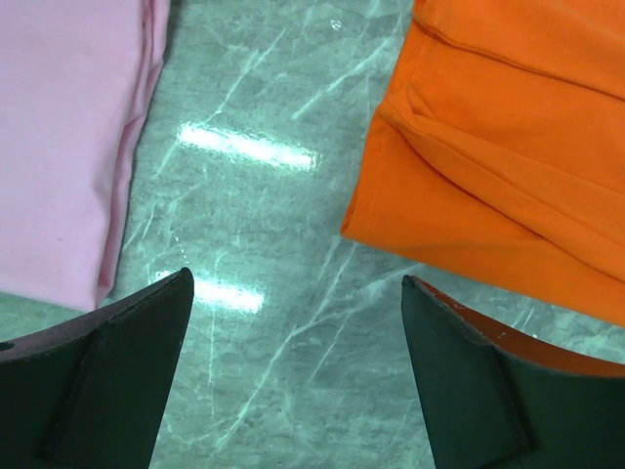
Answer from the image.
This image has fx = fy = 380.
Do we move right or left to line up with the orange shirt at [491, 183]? right
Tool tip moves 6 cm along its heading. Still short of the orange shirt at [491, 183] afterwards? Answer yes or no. yes
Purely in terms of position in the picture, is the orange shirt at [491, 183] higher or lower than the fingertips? higher
